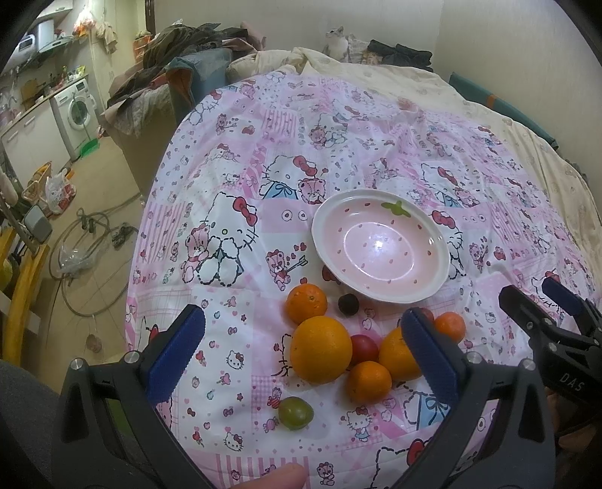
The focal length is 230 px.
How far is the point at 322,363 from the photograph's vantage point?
0.543 ft

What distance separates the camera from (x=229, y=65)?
0.612m

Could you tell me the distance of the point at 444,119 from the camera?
2.185 feet

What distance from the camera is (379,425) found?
15.8 centimetres

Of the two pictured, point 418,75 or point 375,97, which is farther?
point 418,75

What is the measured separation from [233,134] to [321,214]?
267 mm

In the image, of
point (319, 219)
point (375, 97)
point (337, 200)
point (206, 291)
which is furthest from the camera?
point (375, 97)

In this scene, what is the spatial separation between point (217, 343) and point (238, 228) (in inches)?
5.49

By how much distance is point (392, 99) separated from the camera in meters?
0.746

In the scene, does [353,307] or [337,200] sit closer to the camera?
[353,307]

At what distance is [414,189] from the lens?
39.0 centimetres

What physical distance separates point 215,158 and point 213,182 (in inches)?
2.65

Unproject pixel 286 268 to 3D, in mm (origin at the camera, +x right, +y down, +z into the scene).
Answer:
(-19, 32, 274)

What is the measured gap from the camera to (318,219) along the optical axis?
306 mm

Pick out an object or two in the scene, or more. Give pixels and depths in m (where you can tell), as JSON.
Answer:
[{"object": "washing machine", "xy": [77, 109]}, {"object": "pink strawberry-pattern plate", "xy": [380, 246], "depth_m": 0.315}, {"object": "red tomato", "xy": [364, 348], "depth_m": 0.205}, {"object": "dark plum", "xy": [347, 303], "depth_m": 0.242}, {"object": "green fruit", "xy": [296, 412], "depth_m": 0.154}]

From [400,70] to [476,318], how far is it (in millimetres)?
1378

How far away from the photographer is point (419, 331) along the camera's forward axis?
8.3 cm

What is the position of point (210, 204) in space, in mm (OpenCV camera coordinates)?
(-126, -51, 300)
